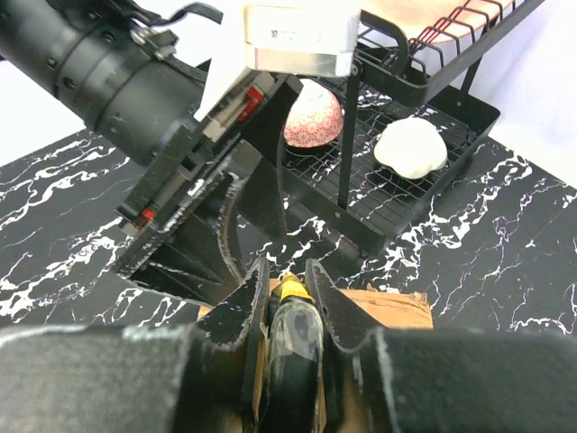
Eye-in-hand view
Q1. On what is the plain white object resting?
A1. The plain white object is resting on the lower tier of the black wire rack.

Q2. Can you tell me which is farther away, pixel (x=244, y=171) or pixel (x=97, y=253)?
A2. Pixel (x=97, y=253).

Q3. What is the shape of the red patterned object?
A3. The red patterned object has a rounded, dome-like shape.

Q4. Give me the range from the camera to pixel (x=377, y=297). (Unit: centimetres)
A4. ~22.5 cm.

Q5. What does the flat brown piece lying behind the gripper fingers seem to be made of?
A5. The flat brown piece seems to be made of cardboard.

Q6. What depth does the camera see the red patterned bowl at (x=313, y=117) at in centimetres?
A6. ~49.1 cm.

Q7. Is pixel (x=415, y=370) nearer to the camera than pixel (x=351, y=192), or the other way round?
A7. Pixel (x=415, y=370).

